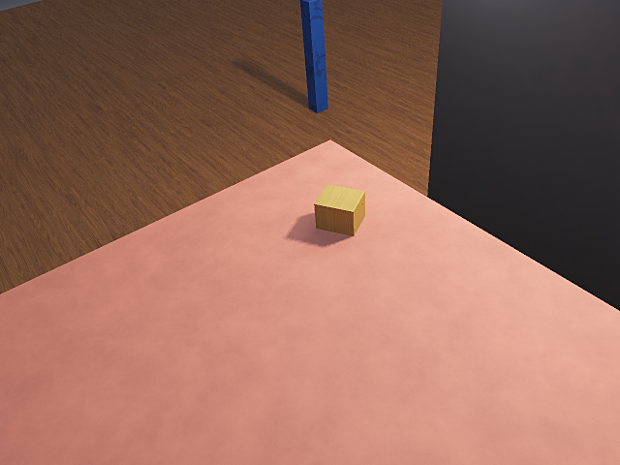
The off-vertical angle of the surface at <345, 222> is 0°.
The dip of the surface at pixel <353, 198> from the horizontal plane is 1°.
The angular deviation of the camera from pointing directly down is 50°.
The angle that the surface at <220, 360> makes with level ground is 0°.
